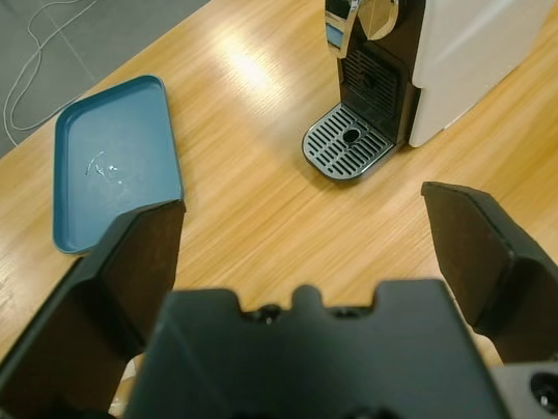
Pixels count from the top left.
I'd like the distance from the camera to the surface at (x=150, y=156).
From the lens, the surface at (x=150, y=156) is about 16.5 in away.
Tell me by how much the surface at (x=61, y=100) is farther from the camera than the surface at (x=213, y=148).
How much farther the surface at (x=61, y=100) is than the surface at (x=213, y=148) from the camera: 54.1 in.
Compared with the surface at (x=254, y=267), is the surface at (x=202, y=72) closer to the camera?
No
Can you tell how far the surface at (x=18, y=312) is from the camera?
The distance from the camera to the surface at (x=18, y=312) comes out to 15.0 in.
